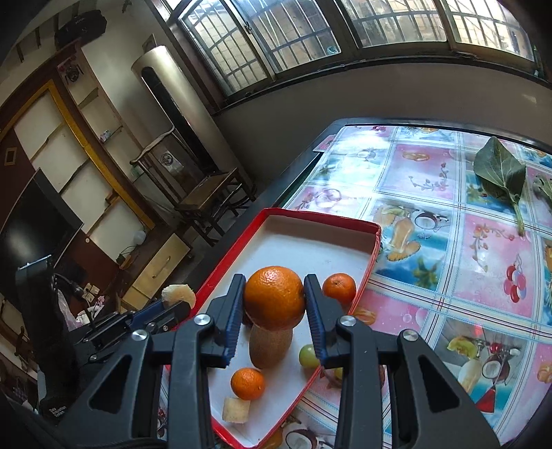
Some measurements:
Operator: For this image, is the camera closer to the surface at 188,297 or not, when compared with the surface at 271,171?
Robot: yes
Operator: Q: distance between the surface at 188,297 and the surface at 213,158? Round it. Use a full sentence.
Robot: Measured in 3D, the distance from the surface at 188,297 to the surface at 213,158 is 66 inches.
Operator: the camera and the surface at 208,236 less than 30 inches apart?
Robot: no
